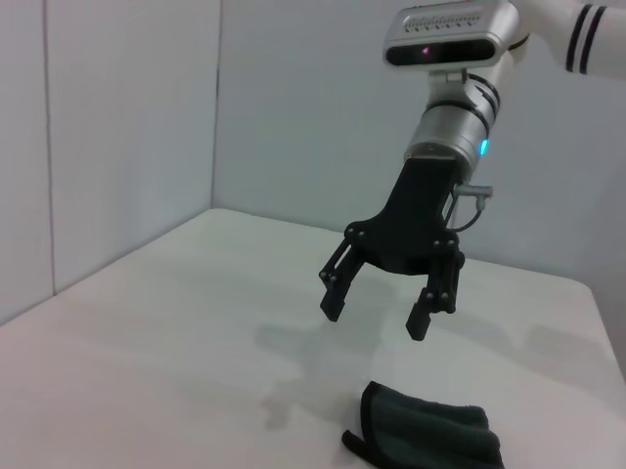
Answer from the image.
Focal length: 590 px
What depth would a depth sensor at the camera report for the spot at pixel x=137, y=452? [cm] ~43.8 centimetres
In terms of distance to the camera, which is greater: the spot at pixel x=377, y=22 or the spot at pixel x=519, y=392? the spot at pixel x=377, y=22
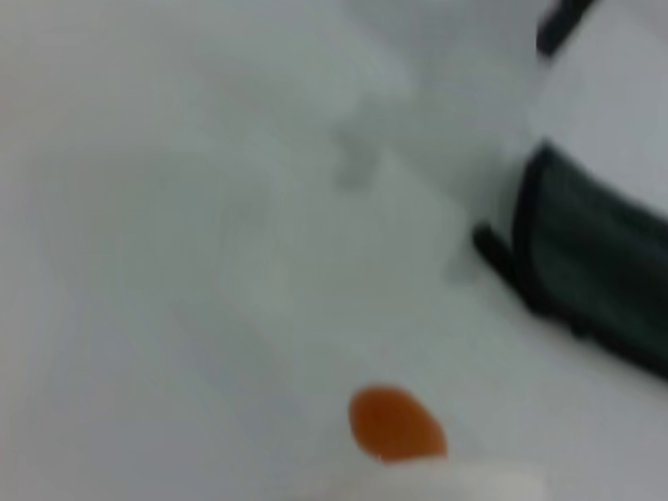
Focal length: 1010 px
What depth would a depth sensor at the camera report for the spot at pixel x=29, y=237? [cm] ~39.0 centimetres
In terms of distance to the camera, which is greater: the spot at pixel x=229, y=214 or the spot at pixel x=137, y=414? the spot at pixel x=229, y=214
